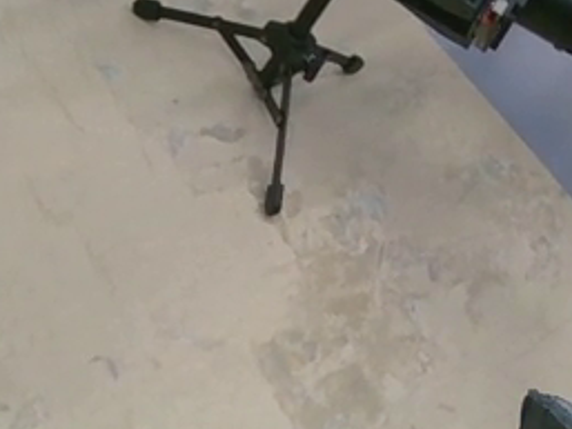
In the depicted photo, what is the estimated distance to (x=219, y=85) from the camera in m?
0.733

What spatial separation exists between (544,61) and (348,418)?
15.95 inches

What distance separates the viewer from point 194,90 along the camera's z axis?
2.358 feet

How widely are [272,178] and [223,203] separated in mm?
51

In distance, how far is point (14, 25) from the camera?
671 mm

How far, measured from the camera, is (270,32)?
697 mm

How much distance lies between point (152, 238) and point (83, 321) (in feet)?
0.265

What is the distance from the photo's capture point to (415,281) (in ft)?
2.328

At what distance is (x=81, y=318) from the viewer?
566mm

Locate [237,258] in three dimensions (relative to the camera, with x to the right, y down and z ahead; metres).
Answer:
(-0.034, 0.031, 0.646)

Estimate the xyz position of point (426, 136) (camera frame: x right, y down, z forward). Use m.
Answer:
(0.118, -0.065, 0.814)

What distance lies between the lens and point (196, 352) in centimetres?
59.0

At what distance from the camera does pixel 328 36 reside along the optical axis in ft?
2.712

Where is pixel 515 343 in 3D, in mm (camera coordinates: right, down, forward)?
(173, 98, 721)

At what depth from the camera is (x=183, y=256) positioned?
626 mm
